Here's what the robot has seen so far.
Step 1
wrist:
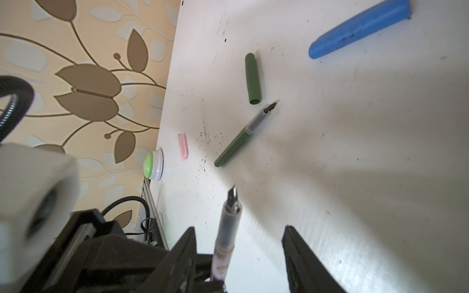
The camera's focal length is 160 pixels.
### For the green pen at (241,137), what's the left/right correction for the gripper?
Right 4 mm

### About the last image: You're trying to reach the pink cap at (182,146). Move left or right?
Left

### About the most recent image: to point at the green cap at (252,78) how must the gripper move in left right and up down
Right 17 mm, then up 64 mm

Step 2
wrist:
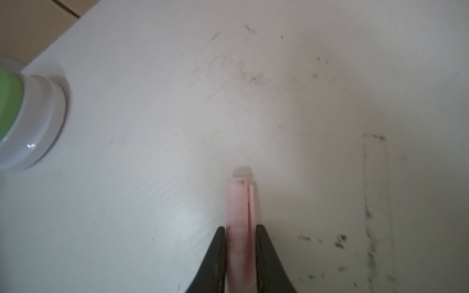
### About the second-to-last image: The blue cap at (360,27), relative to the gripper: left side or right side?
Right

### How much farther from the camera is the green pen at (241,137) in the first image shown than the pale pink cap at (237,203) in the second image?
95 mm

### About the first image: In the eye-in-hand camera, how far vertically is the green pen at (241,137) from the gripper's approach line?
Up 6 mm

